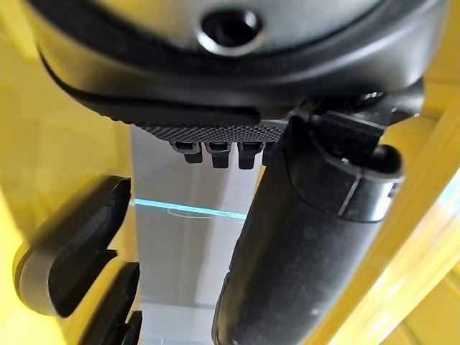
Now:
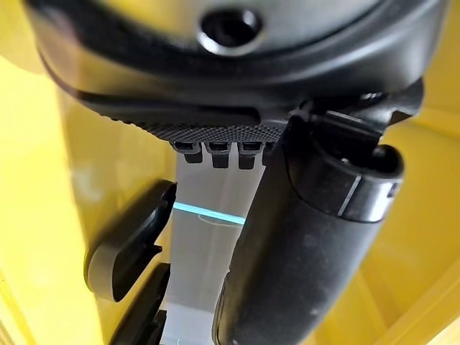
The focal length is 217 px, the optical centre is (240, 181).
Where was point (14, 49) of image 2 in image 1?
out of view
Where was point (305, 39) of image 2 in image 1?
on the gripper
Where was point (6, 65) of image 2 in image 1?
out of view
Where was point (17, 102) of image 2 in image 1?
out of view
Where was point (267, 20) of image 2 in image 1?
on the gripper
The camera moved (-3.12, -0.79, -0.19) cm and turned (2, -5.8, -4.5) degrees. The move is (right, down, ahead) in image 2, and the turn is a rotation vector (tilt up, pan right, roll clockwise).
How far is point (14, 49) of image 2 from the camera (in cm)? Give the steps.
In image 1: out of view, so can't triangulate
Depth by eye ≈ 9.7 cm
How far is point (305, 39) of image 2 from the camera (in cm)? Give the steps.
In image 1: it moves with the camera, so can't triangulate
Depth by eye ≈ 4.7 cm
